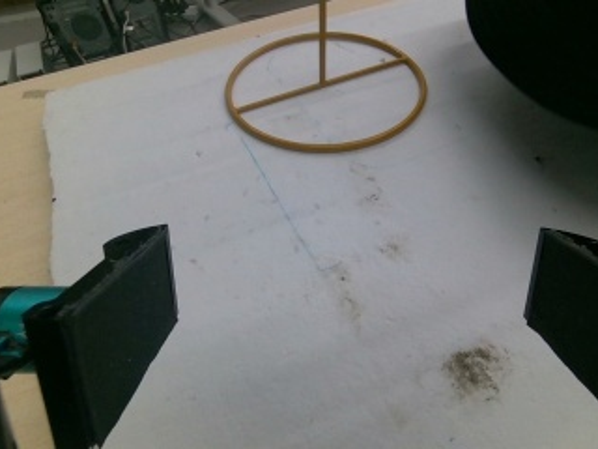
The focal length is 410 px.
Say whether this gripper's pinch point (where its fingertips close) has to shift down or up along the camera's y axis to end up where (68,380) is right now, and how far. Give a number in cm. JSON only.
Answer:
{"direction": "down", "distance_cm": 1.6}

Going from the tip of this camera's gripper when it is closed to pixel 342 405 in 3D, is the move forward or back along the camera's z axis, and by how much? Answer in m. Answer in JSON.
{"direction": "forward", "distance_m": 0.069}

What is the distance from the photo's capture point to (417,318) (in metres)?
0.206

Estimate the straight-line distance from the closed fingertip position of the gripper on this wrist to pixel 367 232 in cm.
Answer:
13.1

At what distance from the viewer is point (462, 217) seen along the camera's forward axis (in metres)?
0.243

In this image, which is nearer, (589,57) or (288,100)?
(589,57)

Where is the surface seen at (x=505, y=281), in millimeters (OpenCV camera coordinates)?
(112, 31, 215)

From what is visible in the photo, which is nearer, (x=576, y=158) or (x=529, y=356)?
(x=529, y=356)

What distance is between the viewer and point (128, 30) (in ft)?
4.431

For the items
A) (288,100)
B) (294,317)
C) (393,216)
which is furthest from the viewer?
(288,100)

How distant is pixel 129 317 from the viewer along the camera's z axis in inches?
3.06

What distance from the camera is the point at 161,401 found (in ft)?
0.622

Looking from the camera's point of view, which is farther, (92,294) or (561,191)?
(561,191)

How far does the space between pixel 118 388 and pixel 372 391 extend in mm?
139

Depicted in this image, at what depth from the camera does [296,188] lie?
0.267m

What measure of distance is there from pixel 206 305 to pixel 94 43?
1.338 metres

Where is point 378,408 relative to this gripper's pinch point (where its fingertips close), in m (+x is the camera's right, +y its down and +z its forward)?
(0.023, 0.075, 0.068)

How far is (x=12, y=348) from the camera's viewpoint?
7.1 centimetres

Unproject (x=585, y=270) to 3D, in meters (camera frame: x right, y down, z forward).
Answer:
(0.055, 0.009, 0.076)

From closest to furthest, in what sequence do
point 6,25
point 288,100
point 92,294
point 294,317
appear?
point 92,294 → point 294,317 → point 288,100 → point 6,25

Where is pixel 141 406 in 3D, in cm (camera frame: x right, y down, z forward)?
(-7.3, 8.4, 18.8)

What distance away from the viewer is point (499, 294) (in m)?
0.211

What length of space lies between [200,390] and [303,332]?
0.056m

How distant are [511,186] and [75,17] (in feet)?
4.463

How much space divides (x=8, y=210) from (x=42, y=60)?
1.343 meters

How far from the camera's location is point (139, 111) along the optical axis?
33.1 centimetres

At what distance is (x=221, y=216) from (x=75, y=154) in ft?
0.432
